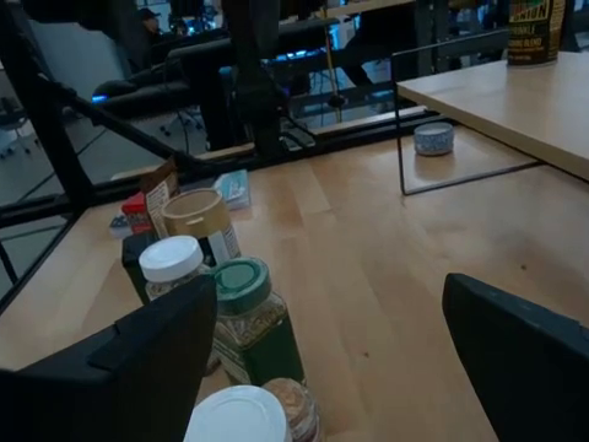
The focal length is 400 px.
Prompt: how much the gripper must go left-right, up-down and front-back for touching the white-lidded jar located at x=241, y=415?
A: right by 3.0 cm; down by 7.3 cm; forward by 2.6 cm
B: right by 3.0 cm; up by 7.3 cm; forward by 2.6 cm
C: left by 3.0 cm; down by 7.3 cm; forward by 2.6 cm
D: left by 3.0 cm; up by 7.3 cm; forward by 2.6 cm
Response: C

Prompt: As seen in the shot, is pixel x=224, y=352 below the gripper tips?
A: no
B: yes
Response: B

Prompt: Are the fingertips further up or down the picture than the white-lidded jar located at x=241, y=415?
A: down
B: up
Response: B

